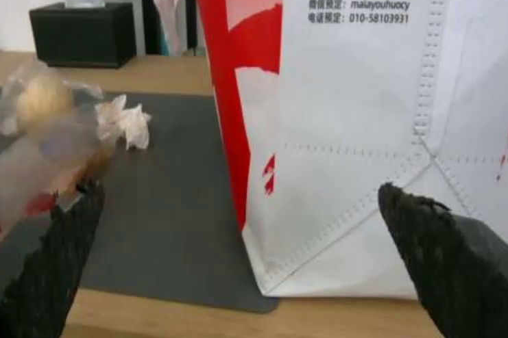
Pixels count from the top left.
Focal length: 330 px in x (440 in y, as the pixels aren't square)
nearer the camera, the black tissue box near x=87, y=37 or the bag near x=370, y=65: The bag.
